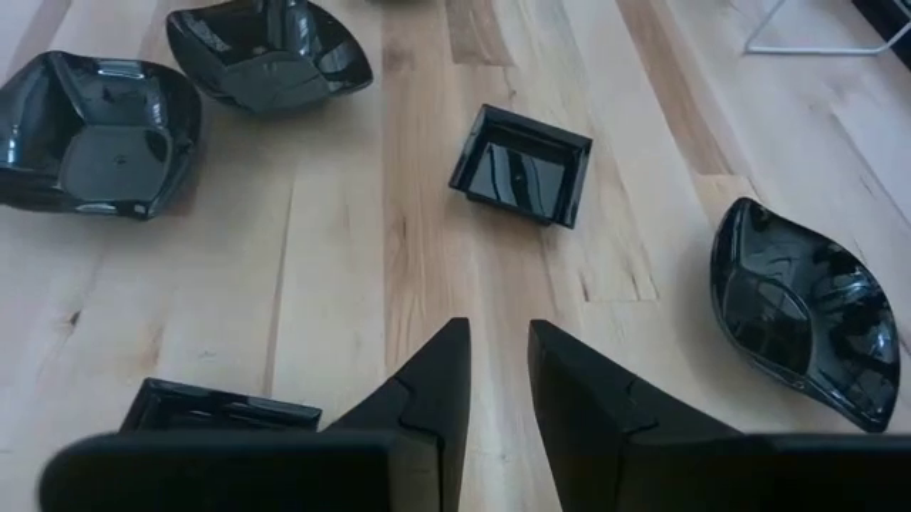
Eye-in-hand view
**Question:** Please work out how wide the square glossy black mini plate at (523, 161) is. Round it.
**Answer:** ~6 centimetres

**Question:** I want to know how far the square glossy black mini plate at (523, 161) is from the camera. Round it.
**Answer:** ~25 centimetres

